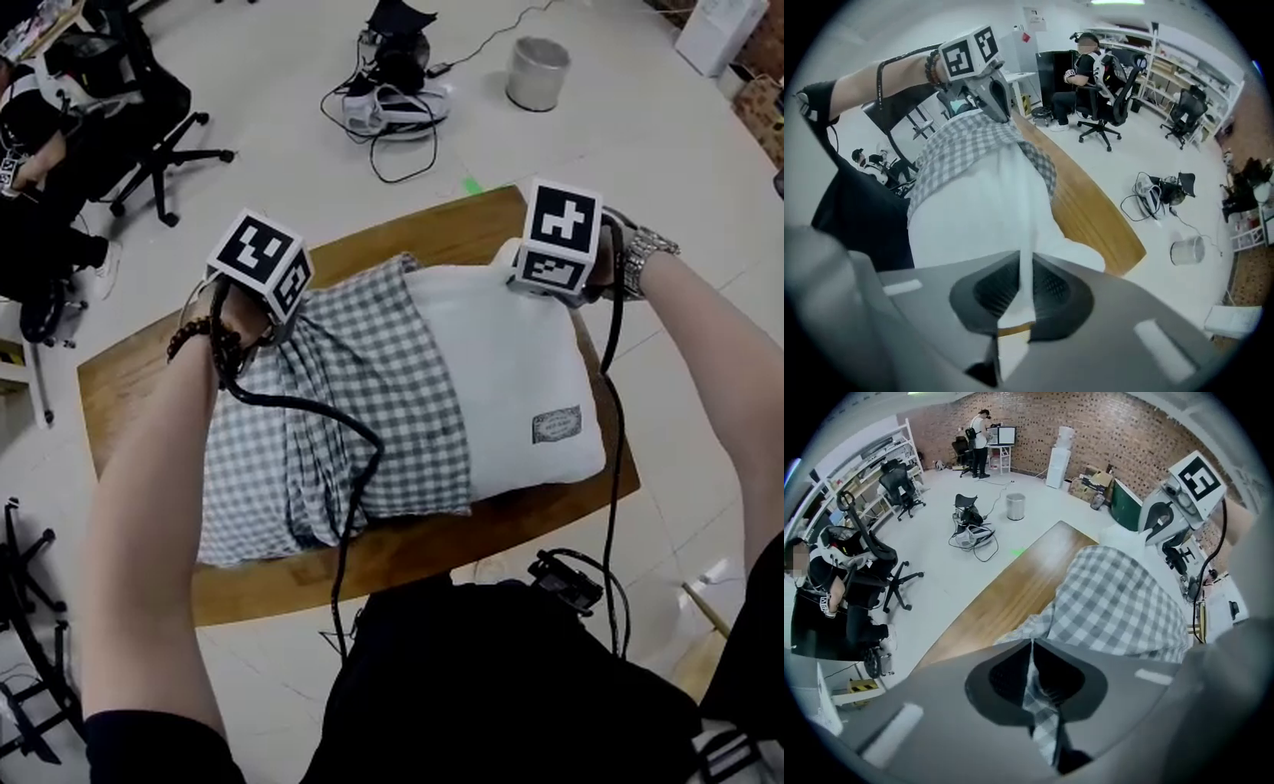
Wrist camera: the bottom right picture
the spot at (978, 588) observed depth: 40.8 inches
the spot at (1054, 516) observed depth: 61.6 inches
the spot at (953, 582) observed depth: 40.7 inches
